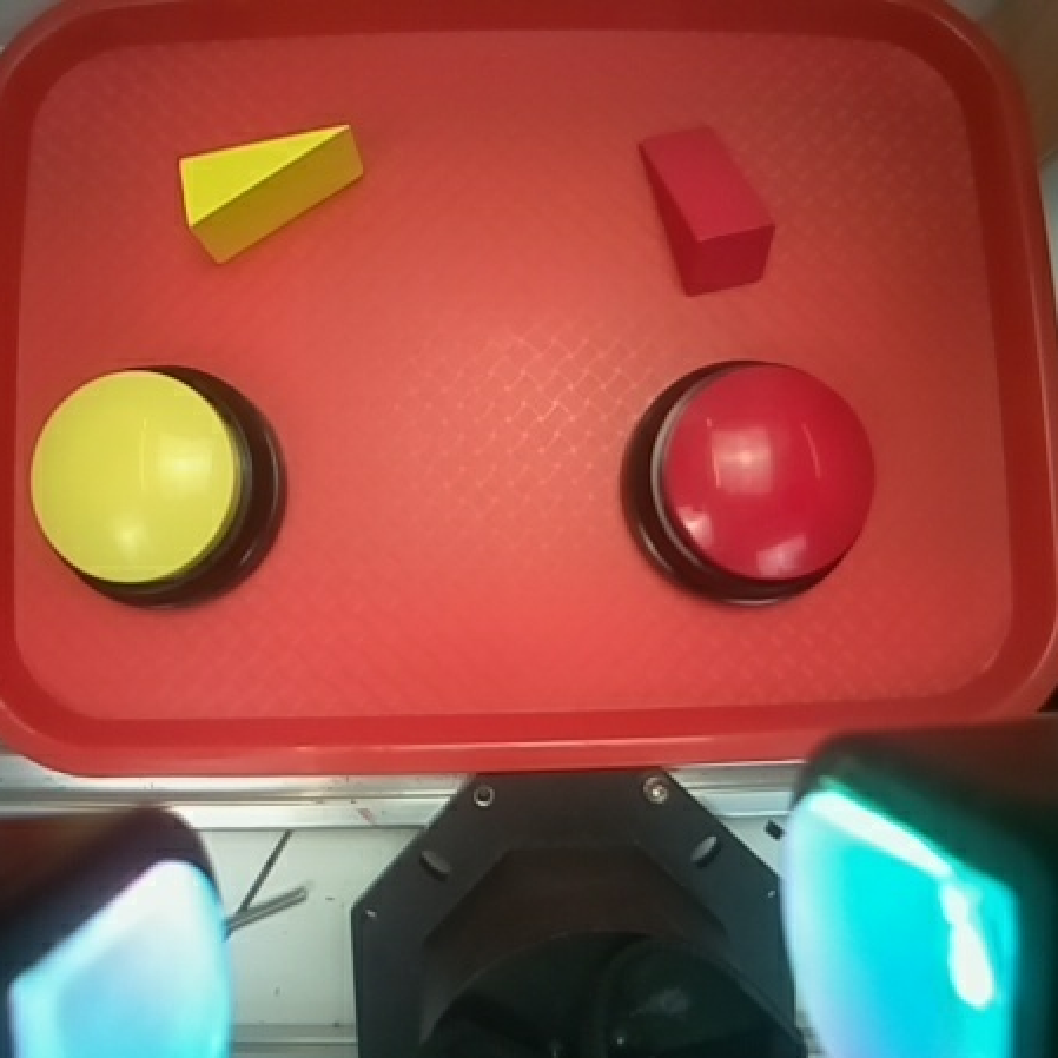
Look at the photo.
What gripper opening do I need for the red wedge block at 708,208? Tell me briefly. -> Looks like 33 mm.
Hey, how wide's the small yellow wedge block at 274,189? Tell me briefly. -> That'd be about 30 mm.
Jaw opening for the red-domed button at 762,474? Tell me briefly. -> The red-domed button at 762,474: about 76 mm.
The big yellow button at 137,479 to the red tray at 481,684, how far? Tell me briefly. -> I'd say 135 mm.
